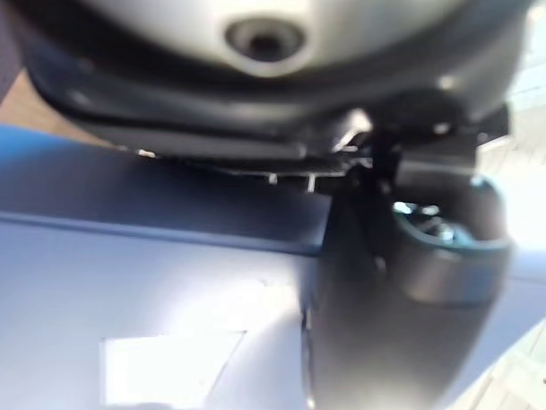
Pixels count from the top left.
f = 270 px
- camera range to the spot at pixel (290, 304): 9.0 cm.
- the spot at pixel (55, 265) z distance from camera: 7.3 cm.
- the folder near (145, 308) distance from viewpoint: 8.5 cm.
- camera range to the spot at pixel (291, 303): 9.0 cm.
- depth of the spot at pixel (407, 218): 5.1 cm.
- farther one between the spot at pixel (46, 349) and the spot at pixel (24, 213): The spot at pixel (46, 349).
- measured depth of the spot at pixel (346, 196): 6.2 cm.
